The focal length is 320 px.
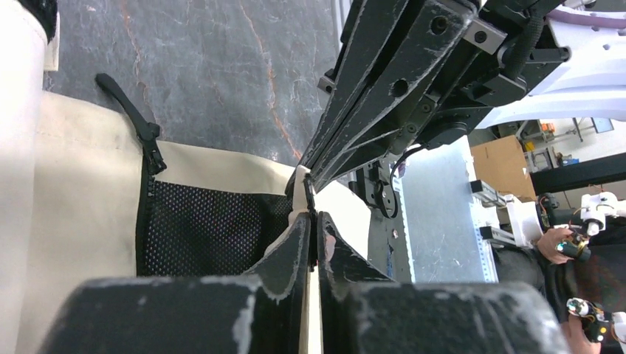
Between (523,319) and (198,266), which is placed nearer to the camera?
(523,319)

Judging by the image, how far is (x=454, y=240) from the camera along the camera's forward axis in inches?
23.26

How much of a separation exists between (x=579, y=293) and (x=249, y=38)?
1.036 m

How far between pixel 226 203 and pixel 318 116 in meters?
0.178

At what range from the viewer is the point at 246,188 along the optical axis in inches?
9.05

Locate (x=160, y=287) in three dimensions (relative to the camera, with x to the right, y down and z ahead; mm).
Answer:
(-16, 11, 33)

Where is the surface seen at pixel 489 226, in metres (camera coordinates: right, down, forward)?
(0.403, 0.115, 0.748)

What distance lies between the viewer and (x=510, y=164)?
2708 millimetres

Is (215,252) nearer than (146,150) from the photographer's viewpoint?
No

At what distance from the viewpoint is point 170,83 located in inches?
8.91

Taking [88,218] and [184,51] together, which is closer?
[88,218]

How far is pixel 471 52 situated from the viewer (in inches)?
6.80

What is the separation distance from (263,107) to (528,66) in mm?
222

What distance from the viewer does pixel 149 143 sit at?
0.193m

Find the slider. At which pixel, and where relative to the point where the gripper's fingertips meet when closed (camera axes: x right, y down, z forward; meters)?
[151, 144], offset (-0.100, -0.039, 0.044)

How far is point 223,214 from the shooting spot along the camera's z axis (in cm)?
21.7

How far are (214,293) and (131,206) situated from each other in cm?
17.6

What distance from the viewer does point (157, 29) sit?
230 millimetres
